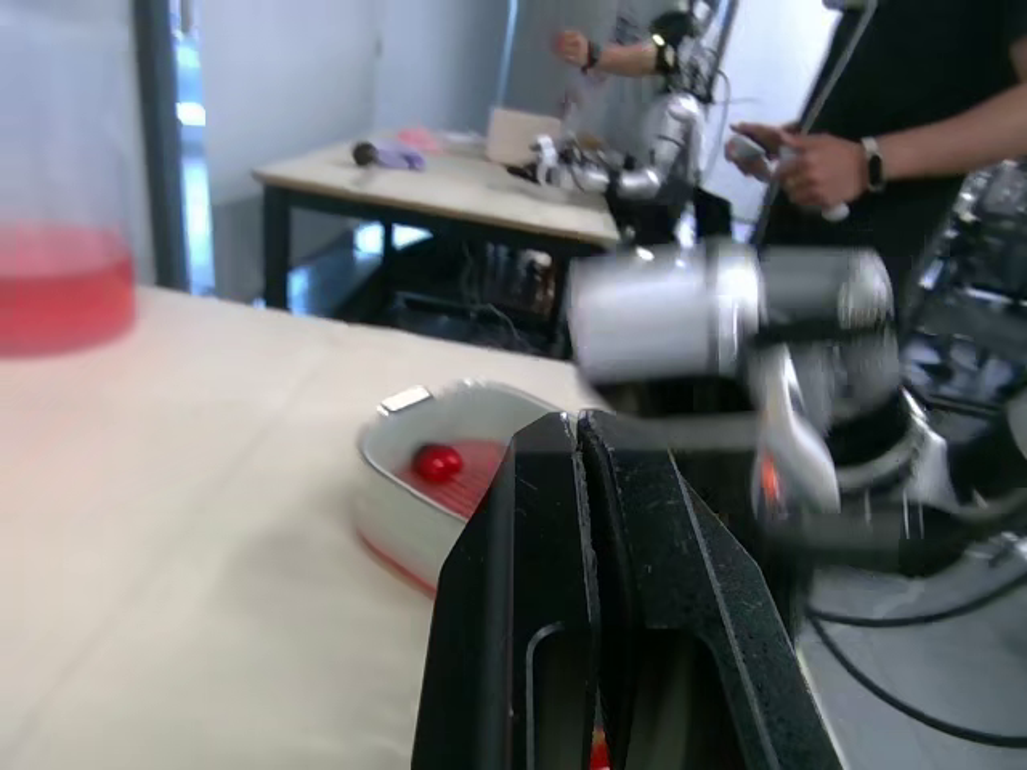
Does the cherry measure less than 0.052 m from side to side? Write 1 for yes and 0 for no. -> 1
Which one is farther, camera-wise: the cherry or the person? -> The person
